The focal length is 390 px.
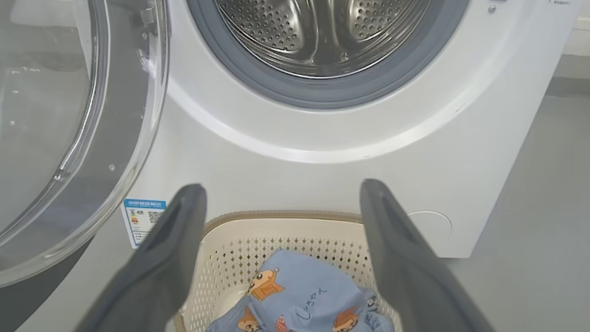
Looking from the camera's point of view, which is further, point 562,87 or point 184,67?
point 562,87

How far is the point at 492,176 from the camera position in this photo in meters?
0.57

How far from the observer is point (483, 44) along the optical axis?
18.37 inches

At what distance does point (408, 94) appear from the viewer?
0.51 meters

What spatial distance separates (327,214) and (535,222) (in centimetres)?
48.5

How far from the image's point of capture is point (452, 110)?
51.1 centimetres

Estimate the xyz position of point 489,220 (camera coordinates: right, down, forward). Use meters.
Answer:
(0.388, 0.109, 0.798)

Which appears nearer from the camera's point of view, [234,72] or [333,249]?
[234,72]

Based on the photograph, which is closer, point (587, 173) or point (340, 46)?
point (340, 46)

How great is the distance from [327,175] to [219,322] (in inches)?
10.05

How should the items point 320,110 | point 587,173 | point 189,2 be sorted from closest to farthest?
point 189,2 < point 320,110 < point 587,173

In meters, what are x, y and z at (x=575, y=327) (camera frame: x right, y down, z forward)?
(0.428, 0.247, 0.615)

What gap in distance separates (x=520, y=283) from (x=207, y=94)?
59.7 cm

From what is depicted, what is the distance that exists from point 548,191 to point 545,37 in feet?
1.84

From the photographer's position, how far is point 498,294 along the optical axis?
0.66m

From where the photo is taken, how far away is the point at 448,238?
0.66m

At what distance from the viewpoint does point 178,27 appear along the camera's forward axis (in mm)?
448

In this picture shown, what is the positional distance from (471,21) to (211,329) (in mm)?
522

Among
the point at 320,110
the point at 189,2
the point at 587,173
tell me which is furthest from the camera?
the point at 587,173

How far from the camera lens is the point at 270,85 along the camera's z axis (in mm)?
505

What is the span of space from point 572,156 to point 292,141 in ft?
2.82

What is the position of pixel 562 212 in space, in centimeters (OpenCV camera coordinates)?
(56.2, 9.8, 83.3)

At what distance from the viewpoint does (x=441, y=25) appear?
0.45 metres
